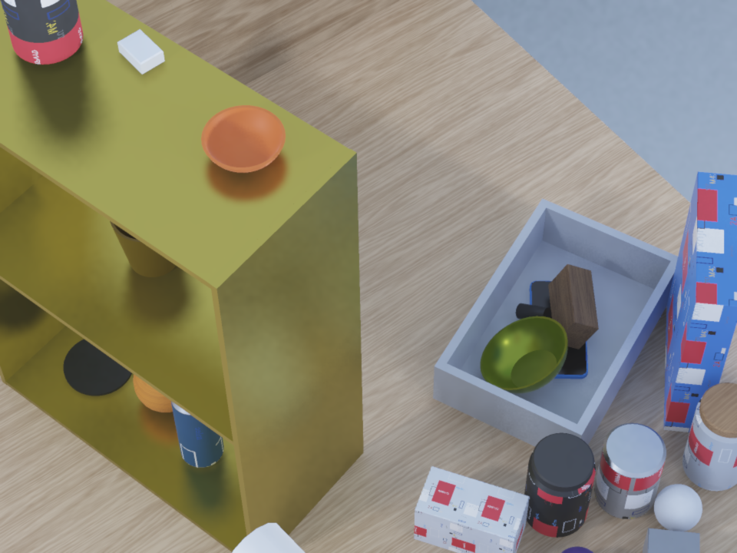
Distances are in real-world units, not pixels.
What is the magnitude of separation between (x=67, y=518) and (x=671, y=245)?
0.87 m

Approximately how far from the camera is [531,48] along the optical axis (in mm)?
3405

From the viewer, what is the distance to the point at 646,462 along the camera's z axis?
200.7 cm

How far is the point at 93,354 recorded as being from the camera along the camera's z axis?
87.33 inches

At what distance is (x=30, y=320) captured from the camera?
85.50 inches

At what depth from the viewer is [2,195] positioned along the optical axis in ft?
6.50

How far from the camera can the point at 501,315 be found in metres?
2.26

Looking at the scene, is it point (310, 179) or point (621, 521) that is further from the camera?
point (621, 521)

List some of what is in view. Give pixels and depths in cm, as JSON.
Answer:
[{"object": "jar", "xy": [560, 485], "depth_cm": 197.3}, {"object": "bowl", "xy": [525, 355], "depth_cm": 221.3}]

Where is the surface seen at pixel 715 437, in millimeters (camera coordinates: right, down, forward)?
(404, 187, 2011)

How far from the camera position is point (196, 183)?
1.65 m

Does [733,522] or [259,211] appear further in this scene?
[733,522]

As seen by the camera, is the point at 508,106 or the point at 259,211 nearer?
the point at 259,211

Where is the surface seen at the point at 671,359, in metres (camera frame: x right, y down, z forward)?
(0.375, 0.102, 2.144)

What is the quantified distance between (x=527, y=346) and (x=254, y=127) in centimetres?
66.3

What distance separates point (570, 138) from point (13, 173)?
2.733ft

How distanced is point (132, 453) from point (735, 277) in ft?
2.50

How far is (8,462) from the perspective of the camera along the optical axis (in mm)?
2141
